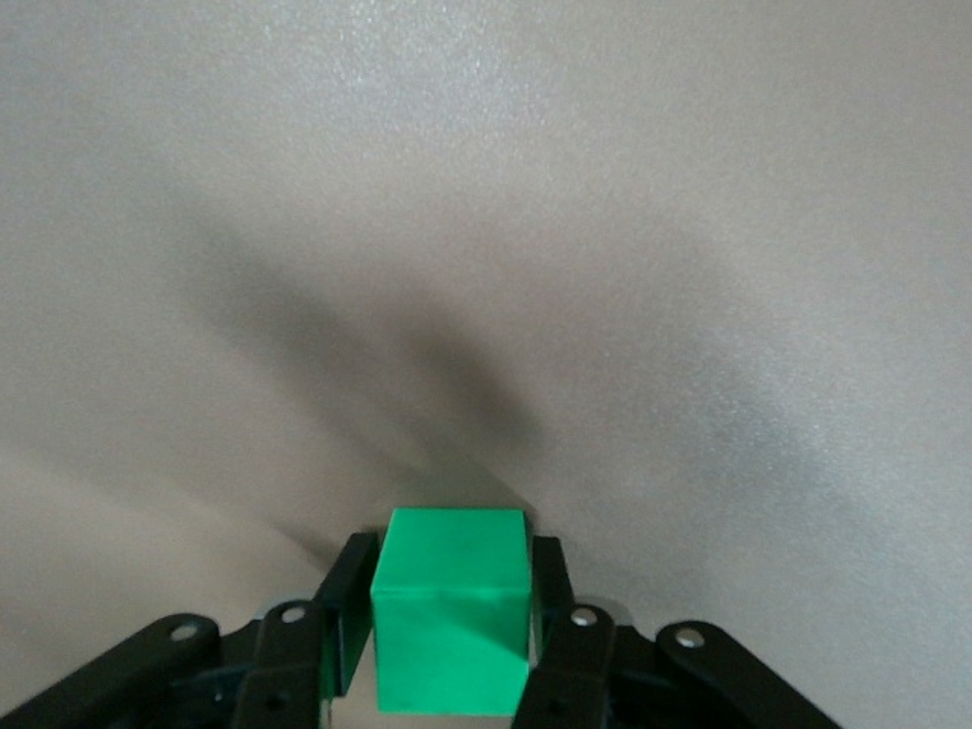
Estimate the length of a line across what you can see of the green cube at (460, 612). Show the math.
Actual size ≈ 3.2 cm
Edge pixels: (372, 612), (532, 612)
Size in the image = 532 - 372 = 160 px
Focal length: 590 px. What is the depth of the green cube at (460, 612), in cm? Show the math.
Depth = focal length × actual size / size in the image = 590 × 3.2 / 160 = 11.8 cm
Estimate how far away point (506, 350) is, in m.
0.14
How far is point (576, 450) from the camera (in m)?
0.15
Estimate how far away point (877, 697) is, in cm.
16.4
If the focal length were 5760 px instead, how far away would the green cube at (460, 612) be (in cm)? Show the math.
Depth = focal length × actual size / size in the image = 5760 × 3.2 / 160 = 115.2 cm
